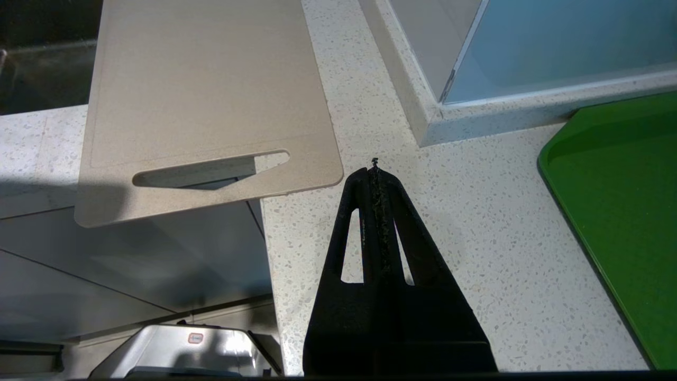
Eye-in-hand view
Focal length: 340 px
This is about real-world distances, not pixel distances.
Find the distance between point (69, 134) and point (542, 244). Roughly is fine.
About 19in.
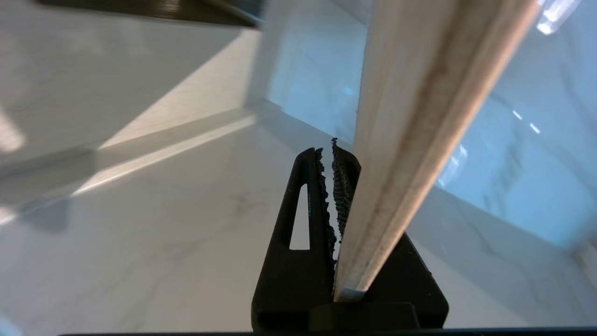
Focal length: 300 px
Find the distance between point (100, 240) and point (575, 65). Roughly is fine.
About 30in.
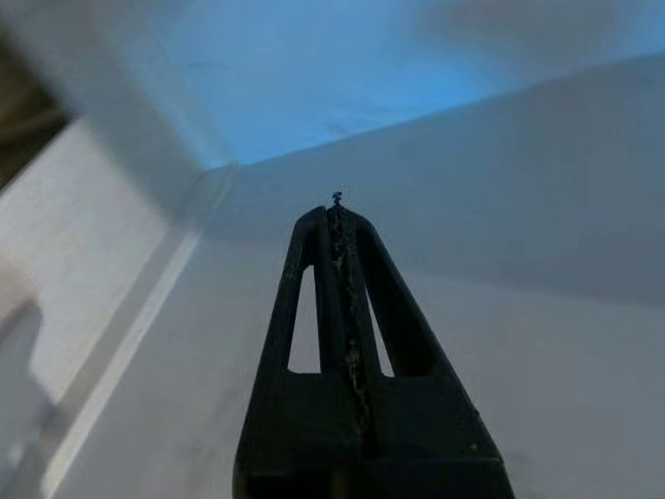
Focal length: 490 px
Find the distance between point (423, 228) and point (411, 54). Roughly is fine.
About 7in.
